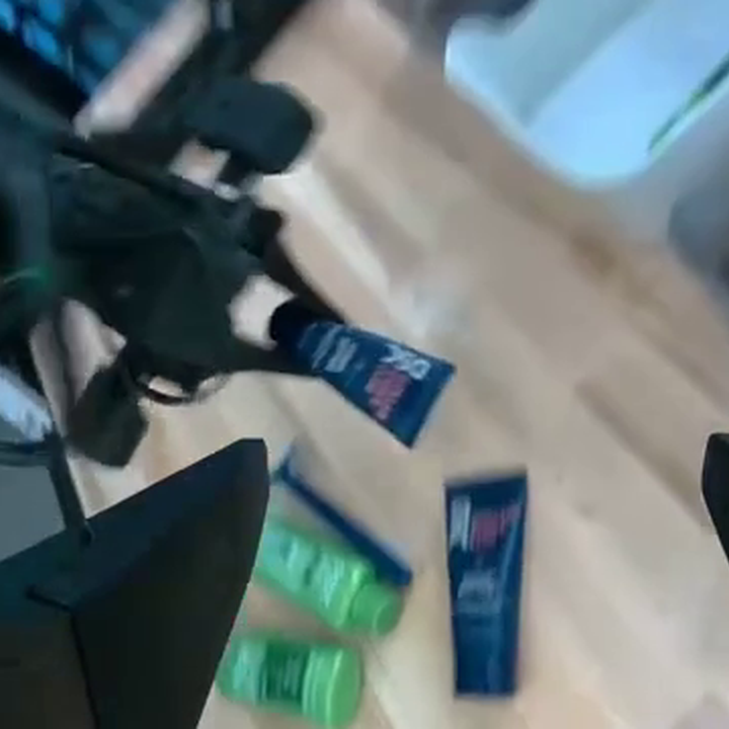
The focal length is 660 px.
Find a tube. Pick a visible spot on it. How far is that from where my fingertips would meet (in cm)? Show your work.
Where the fingertips would meet: at (501, 475), depth ~ 10.9 cm
Tube: at (484, 503), depth ~ 33.5 cm
Forward = object depth - fingertip depth = 33.5 - 10.9 = 22.6 cm
Right of the fingertips ~ 1.3 cm
Down from the fingertips ~ 5.3 cm
Straight-line distance = sqrt(forward**2 + right**2 + down**2) = sqrt(22.6**2 + 1.3**2 + 5.3**2) = 23.2 cm
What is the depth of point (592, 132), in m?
0.371
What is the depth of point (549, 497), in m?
0.321
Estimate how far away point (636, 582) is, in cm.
29.0
